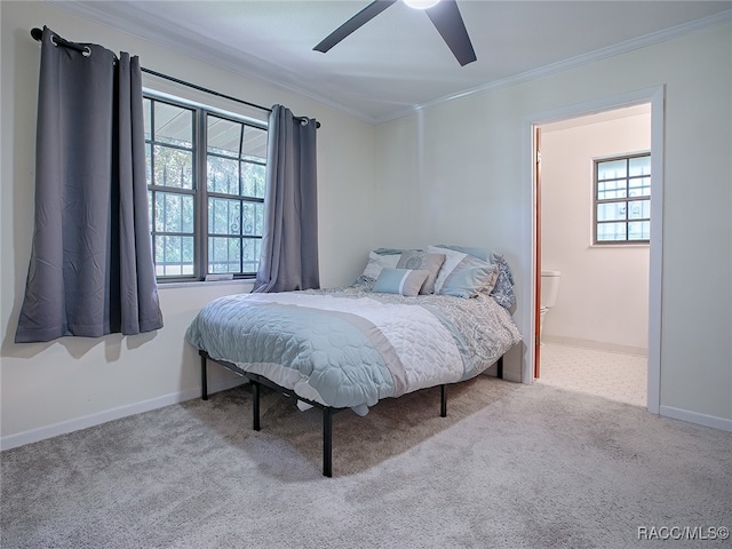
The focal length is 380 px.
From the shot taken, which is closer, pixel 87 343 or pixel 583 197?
pixel 87 343

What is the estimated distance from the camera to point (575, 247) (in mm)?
4254

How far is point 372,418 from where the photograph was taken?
2.34 metres

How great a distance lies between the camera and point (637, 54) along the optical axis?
8.25 feet

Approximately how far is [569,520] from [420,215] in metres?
2.77

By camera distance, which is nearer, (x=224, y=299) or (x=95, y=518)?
(x=95, y=518)

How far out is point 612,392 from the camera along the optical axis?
2807 mm

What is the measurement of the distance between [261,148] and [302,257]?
99 cm

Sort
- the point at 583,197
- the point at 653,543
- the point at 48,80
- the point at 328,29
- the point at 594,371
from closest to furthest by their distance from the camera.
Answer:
the point at 653,543 < the point at 48,80 < the point at 328,29 < the point at 594,371 < the point at 583,197

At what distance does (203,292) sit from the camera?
109 inches

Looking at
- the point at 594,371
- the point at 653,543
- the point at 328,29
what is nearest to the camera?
the point at 653,543

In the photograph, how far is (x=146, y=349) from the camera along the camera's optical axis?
8.17 ft

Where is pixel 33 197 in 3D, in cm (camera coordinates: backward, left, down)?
(-204, 179, -42)

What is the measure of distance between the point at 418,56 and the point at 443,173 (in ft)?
3.55

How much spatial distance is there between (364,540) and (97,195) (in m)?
2.21

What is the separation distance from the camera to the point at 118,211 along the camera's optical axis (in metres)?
2.26

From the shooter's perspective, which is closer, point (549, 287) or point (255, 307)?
point (255, 307)

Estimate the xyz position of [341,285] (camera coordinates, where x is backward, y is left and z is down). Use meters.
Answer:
(-3.80, 0.25, 0.11)

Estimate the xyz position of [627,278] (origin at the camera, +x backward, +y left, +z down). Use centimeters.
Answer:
(-390, -270, 4)

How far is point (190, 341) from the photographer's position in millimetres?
2660

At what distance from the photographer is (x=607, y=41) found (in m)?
2.53

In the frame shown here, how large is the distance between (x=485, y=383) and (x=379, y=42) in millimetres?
2658

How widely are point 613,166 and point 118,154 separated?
4536mm
